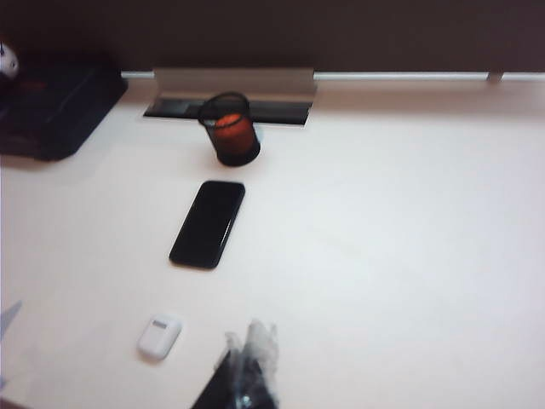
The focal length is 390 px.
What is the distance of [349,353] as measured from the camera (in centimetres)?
46.8

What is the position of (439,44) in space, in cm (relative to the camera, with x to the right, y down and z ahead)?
(27.7, -27.0, 66.4)

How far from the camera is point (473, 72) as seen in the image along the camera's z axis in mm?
691

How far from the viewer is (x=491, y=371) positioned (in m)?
0.425

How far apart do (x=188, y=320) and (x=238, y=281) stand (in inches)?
3.39

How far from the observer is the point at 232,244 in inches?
23.67

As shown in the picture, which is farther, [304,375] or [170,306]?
[170,306]

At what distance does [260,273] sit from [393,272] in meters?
0.186

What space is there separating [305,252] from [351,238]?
70 mm

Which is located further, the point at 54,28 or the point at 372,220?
the point at 54,28

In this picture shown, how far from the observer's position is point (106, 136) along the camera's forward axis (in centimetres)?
84.8

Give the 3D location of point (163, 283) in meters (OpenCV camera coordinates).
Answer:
(-0.170, 0.120, 0.583)

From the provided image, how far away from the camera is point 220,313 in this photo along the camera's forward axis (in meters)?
0.533

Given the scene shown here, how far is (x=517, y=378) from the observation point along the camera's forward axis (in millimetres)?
416

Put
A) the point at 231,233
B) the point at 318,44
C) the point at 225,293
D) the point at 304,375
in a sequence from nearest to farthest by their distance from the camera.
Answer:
the point at 304,375, the point at 225,293, the point at 231,233, the point at 318,44

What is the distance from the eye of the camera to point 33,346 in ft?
1.845

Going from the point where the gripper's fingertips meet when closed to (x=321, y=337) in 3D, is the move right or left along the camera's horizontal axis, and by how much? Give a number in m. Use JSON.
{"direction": "right", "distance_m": 0.064}

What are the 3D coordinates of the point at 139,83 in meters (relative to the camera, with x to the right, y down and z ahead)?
(-0.340, -0.294, 0.957)

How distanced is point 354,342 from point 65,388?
384 millimetres

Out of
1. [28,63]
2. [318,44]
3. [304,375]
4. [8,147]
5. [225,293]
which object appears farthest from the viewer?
[28,63]

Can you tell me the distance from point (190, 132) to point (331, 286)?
45.3 cm

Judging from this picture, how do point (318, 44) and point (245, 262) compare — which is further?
point (318, 44)

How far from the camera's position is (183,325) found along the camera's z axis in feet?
1.752

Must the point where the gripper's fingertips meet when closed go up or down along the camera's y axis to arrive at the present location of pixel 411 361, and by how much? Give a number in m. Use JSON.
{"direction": "down", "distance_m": 0.145}

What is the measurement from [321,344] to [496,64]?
21.85 inches

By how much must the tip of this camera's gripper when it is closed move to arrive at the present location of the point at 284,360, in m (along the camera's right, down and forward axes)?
(0.018, 0.157, 0.382)

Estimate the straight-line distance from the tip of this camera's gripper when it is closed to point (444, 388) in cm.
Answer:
41.6
